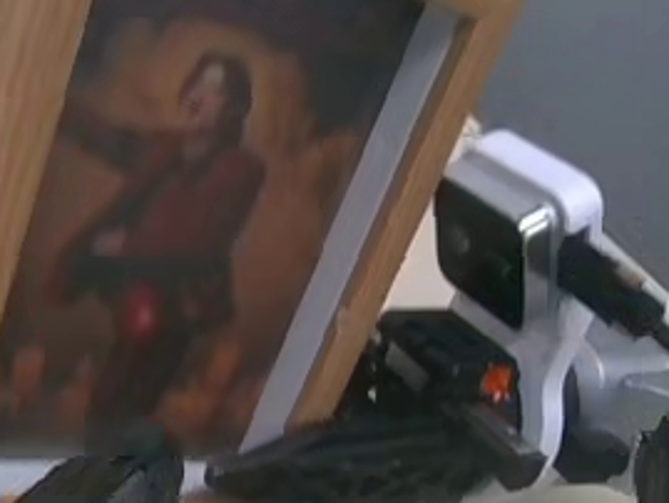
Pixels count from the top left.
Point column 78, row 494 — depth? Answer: around 8.1 cm
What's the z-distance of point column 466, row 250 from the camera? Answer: around 29.5 cm
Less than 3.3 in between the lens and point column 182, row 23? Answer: no
